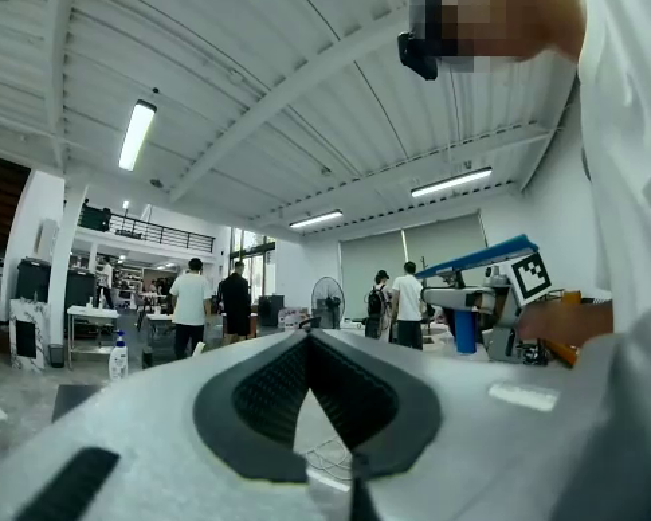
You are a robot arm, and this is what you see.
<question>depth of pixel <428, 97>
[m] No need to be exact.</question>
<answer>Roughly 1.53m.</answer>
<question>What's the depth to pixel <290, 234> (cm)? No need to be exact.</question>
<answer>Roughly 484cm.</answer>
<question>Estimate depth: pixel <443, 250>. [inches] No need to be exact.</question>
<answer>Roughly 169in.</answer>
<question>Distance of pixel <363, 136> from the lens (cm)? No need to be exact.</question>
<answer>Roughly 210cm.</answer>
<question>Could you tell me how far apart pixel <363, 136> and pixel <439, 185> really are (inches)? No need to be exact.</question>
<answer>Roughly 54in.</answer>
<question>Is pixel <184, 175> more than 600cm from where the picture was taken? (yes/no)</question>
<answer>No.</answer>
